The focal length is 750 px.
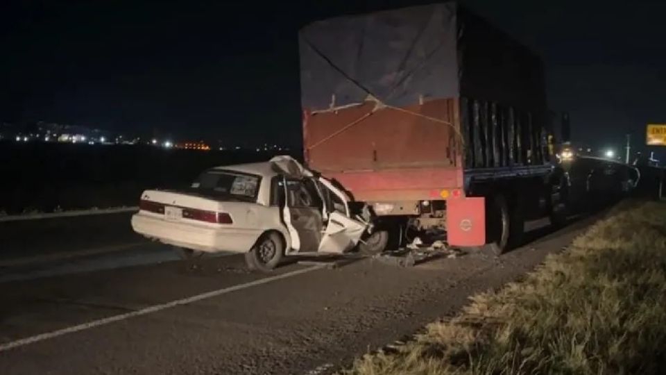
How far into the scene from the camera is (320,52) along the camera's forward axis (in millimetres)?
13141

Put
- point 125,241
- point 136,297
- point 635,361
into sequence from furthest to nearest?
point 125,241 > point 136,297 > point 635,361

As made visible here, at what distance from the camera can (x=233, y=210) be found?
10.5 meters

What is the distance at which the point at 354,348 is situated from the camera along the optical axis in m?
6.59

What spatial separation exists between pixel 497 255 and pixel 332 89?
410cm

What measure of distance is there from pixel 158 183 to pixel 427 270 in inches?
1188

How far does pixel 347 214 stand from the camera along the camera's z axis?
39.9 ft

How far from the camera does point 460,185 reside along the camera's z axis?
1178 centimetres

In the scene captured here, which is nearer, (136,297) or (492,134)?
(136,297)

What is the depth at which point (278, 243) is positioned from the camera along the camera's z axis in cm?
1128

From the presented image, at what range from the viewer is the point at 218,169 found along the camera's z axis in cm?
1176

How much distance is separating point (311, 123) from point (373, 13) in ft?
7.16

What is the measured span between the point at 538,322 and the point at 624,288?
2248 millimetres

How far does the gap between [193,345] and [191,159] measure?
44.9 m

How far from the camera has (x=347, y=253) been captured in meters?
13.1

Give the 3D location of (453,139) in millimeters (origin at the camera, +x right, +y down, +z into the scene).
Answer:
(1914, -756, 11859)

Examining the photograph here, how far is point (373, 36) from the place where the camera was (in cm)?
1261

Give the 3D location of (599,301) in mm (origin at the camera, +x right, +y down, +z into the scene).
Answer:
(2723, 1165, 7613)

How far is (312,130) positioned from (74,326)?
6660 mm

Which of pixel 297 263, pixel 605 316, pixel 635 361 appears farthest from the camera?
pixel 297 263

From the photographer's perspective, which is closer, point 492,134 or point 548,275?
point 548,275

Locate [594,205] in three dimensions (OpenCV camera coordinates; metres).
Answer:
(9.74, 0.69, 27.80)

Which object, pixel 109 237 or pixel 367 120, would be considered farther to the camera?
pixel 109 237
